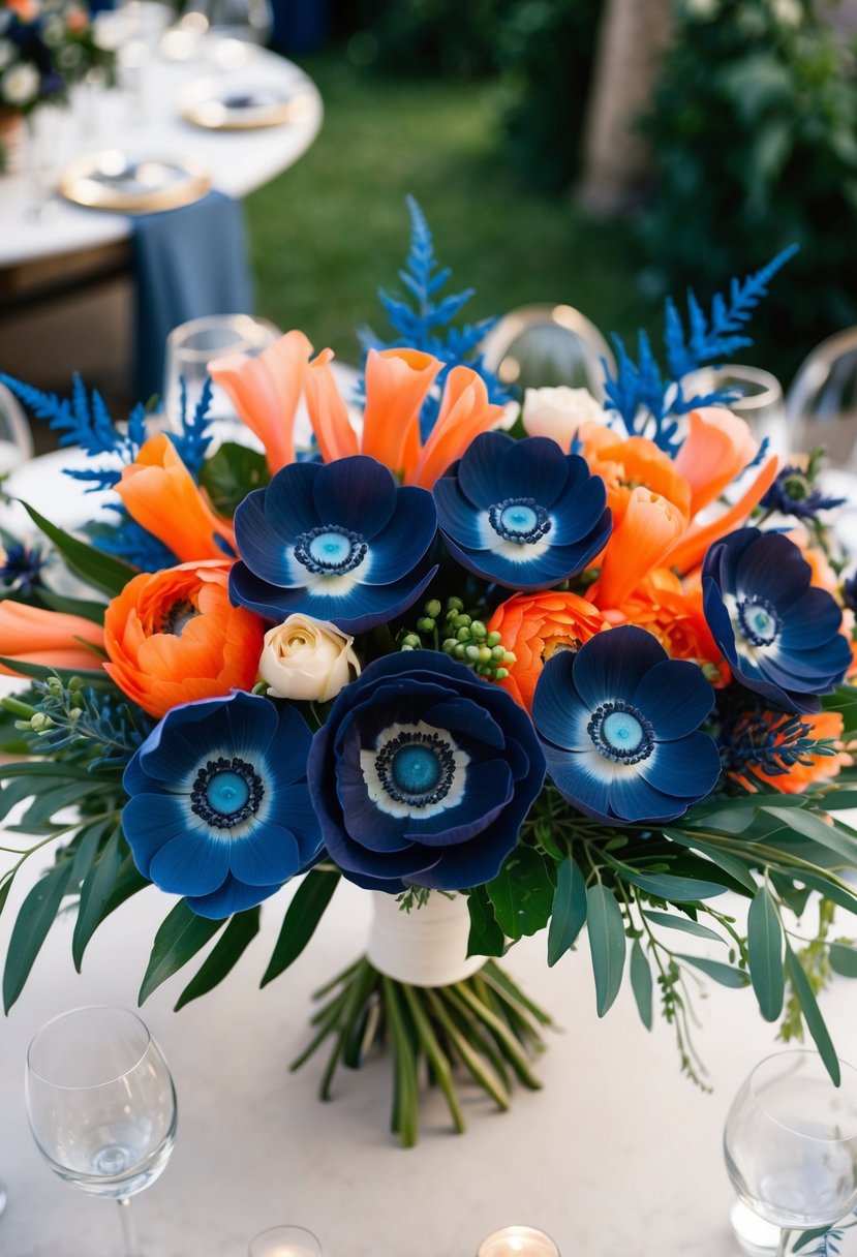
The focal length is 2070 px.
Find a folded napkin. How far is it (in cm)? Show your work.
Location: (185, 275)
Opposite edges: (138, 396), (222, 192)
Size in the image = sqrt((222 - 138)^2 + (396 - 192)^2) = 221 px
Actual size ≈ 42.1 cm
Depth = focal length * actual size / size in the image = 2070 * 42.1 / 221 = 394.3 cm
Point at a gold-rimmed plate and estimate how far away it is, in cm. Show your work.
Location: (133, 182)
Opposite edges: (59, 180), (210, 184)
Size in the image = sqrt((210 - 59)^2 + (184 - 180)^2) = 151 px
Actual size ≈ 27.7 cm
Depth = focal length * actual size / size in the image = 2070 * 27.7 / 151 = 379.7 cm
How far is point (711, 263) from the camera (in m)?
5.11
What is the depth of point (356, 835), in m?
1.78
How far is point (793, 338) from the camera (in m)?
5.15
